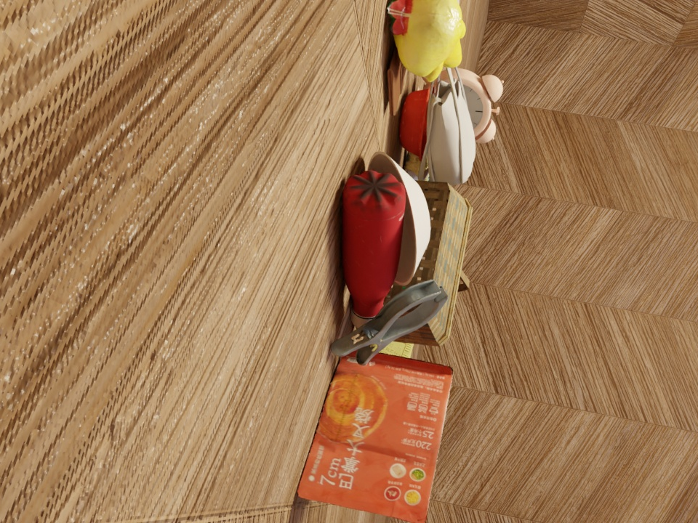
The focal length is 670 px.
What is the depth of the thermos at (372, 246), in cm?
83.8
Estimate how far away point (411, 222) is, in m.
0.842
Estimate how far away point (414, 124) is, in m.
1.121
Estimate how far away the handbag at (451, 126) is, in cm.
110.9
